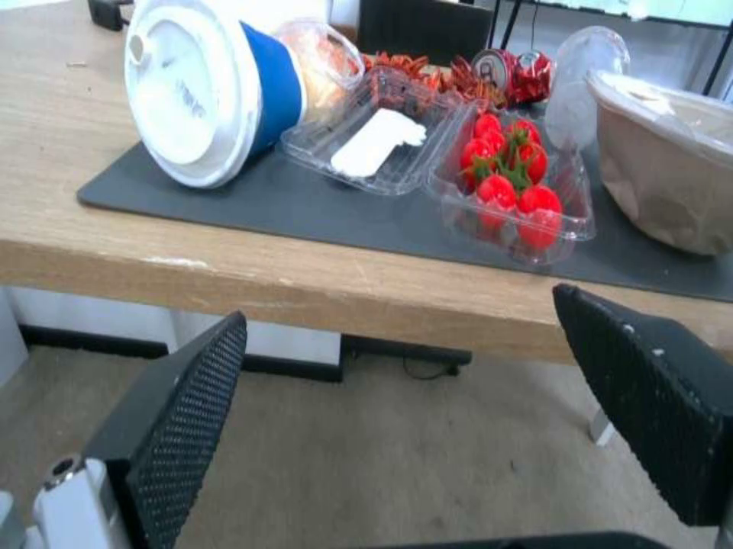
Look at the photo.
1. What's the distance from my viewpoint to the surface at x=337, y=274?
Approximately 189 millimetres.
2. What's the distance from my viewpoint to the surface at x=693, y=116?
Approximately 316 millimetres.
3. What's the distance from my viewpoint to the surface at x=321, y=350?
Approximately 1049 millimetres.
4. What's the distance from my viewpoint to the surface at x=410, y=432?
Approximately 1012 millimetres.
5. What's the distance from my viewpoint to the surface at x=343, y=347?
Approximately 1111 millimetres.
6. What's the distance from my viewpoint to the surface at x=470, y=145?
Approximately 277 millimetres.
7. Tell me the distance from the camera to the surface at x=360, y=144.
Approximately 282 millimetres.
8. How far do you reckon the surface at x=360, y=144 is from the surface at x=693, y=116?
Approximately 290 millimetres.
